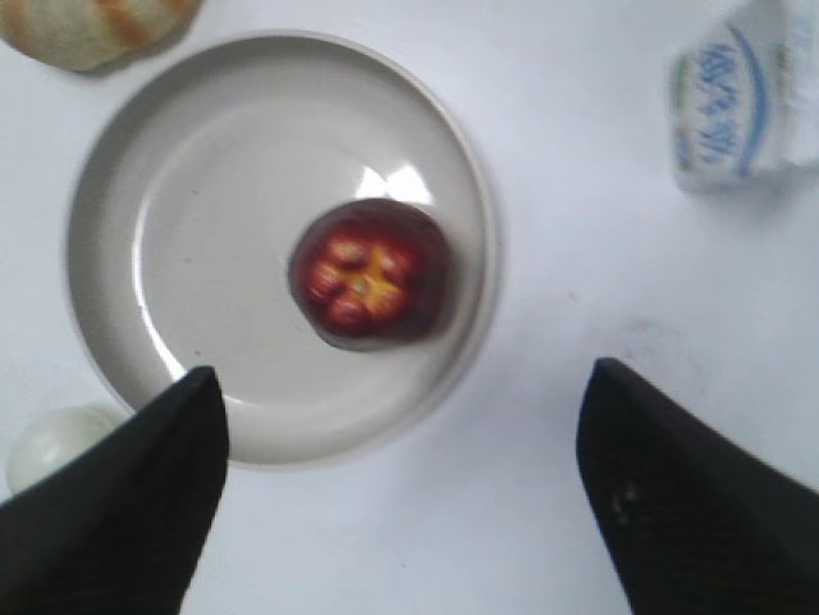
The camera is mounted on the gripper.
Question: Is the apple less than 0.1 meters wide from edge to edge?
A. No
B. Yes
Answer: B

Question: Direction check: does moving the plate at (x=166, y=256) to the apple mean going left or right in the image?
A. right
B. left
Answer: A

